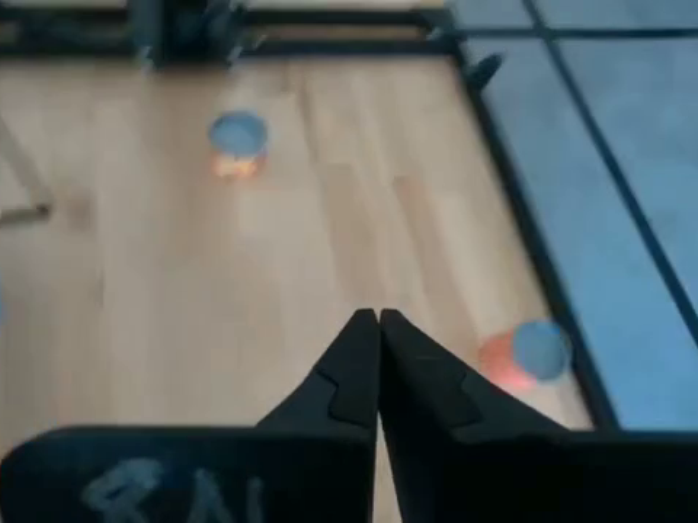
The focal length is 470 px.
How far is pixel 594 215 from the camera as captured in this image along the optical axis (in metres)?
1.797

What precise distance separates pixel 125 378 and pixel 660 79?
2.642 meters

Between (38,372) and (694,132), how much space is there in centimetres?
261.3

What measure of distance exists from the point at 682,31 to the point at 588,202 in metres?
1.387

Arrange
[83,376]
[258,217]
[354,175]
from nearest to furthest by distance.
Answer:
1. [83,376]
2. [258,217]
3. [354,175]

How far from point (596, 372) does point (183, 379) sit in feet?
1.454

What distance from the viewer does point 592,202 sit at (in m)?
1.820

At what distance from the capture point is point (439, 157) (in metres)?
0.609

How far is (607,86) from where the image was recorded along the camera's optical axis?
2113 millimetres

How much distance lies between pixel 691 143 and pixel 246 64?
2.252m

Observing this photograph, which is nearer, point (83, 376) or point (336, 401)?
point (336, 401)

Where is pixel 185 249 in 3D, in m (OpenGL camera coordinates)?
(-0.170, 0.013, -0.478)

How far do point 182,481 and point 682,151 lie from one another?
2.555m

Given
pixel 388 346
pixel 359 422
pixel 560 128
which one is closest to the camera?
pixel 359 422

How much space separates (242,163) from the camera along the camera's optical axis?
0.510 meters

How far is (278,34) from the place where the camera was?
0.613m

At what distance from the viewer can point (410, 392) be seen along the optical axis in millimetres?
73

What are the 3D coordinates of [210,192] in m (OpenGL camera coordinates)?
(-0.154, 0.076, -0.509)

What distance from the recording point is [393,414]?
3.45 inches

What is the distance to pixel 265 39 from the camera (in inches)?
23.44

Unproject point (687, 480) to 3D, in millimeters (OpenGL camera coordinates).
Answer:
(24, -16, -34)

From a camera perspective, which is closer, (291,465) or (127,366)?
(291,465)
